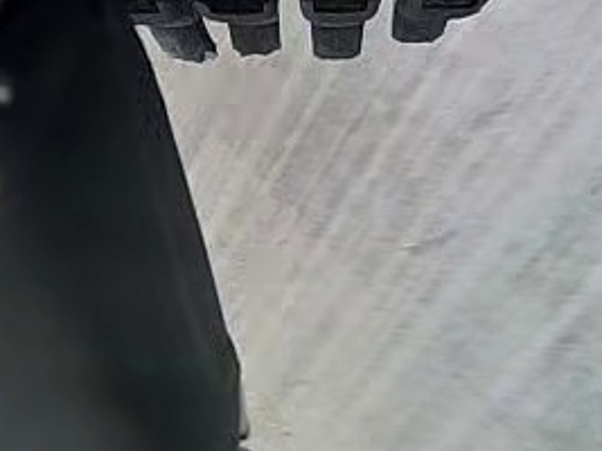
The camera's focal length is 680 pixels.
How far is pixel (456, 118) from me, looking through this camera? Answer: Roughly 673 mm
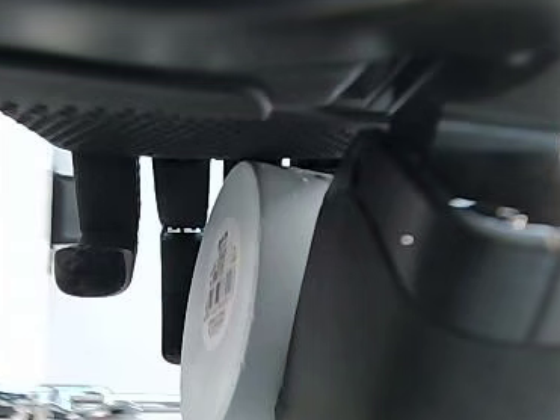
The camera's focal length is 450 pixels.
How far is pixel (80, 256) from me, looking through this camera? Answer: Roughly 136 mm
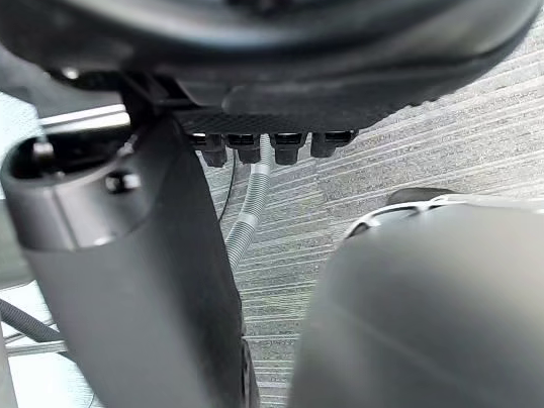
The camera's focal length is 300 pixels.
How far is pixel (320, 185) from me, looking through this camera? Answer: Roughly 632 mm
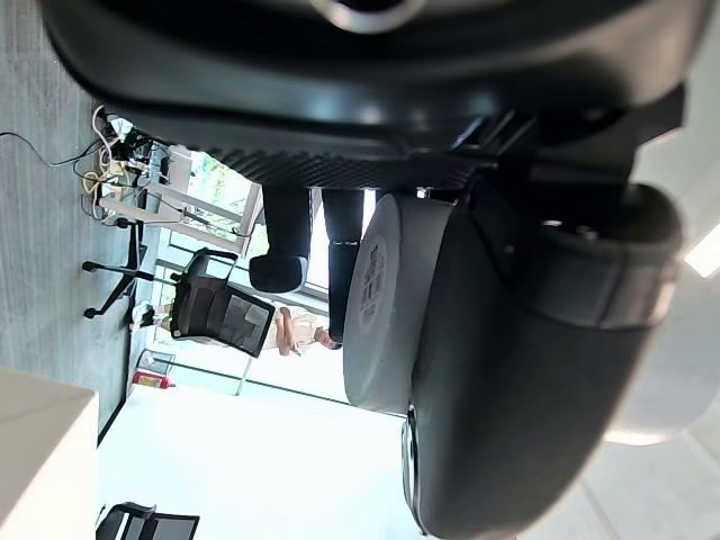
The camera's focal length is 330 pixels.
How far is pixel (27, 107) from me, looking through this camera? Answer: Roughly 1027 mm
